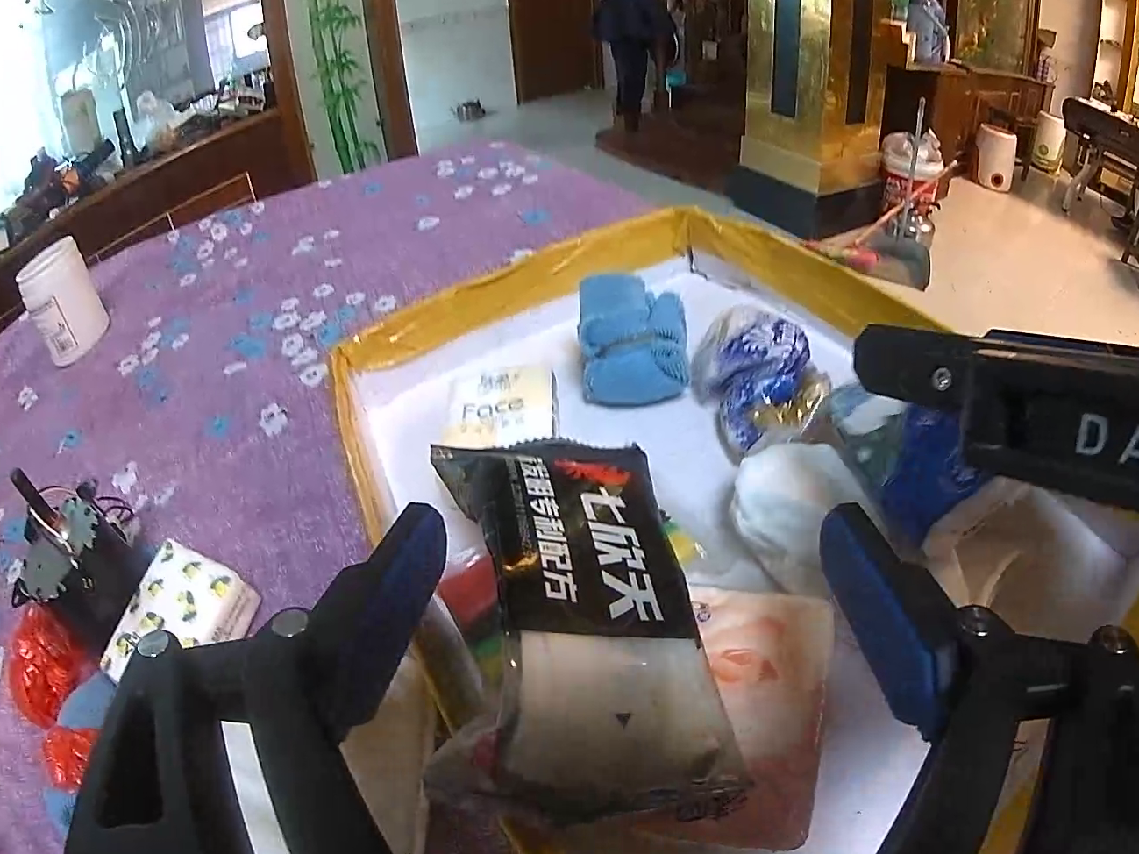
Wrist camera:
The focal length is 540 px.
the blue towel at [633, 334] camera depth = 24 cm
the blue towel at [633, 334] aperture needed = 5 cm
